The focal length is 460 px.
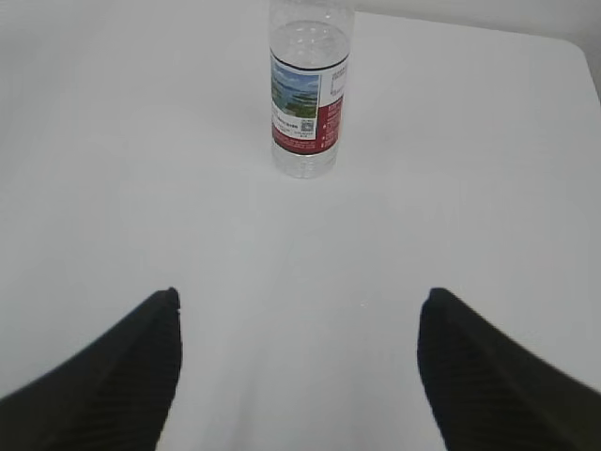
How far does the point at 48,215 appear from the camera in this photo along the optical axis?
39.6 centimetres

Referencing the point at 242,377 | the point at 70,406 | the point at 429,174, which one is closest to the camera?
the point at 70,406

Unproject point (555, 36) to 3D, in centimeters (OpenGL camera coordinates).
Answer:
(32.9, 22.4, -60.5)

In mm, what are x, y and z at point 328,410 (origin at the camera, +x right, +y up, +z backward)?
(17, -135, -310)

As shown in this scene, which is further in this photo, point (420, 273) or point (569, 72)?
point (569, 72)

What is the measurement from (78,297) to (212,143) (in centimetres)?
18.6

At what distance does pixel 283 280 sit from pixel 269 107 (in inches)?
8.18

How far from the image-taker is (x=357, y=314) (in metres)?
0.353

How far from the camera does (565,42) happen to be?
59.0 centimetres

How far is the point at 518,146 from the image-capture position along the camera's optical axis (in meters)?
0.473

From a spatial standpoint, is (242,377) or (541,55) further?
(541,55)

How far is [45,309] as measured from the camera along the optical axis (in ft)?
1.132

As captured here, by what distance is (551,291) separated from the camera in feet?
1.221

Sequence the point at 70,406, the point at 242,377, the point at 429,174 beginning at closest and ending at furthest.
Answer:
the point at 70,406
the point at 242,377
the point at 429,174

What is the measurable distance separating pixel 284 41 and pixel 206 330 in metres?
0.218

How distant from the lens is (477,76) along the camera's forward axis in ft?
1.773

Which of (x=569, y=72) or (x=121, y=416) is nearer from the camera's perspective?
(x=121, y=416)

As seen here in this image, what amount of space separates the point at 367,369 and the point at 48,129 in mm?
376

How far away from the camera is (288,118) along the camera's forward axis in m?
0.380

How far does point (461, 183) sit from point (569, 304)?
5.38 inches

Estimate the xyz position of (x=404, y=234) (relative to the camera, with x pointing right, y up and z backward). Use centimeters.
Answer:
(8.8, -2.3, -40.0)

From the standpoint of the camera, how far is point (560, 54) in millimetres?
573

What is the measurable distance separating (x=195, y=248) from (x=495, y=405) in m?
0.326
